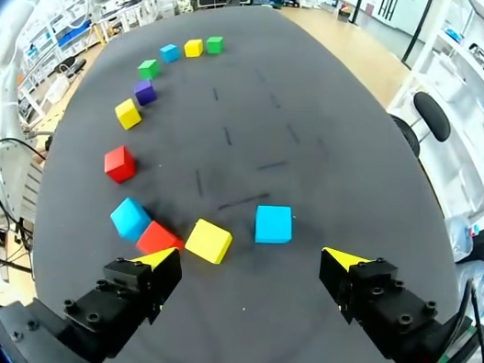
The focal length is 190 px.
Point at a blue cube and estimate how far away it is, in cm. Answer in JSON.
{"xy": [273, 219], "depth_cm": 16.7}
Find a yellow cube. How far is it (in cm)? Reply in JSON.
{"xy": [208, 242], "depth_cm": 15.4}
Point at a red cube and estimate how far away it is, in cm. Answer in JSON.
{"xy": [119, 164], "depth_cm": 18.1}
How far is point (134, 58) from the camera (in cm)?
34.3
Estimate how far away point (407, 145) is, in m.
0.261
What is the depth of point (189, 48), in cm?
31.2
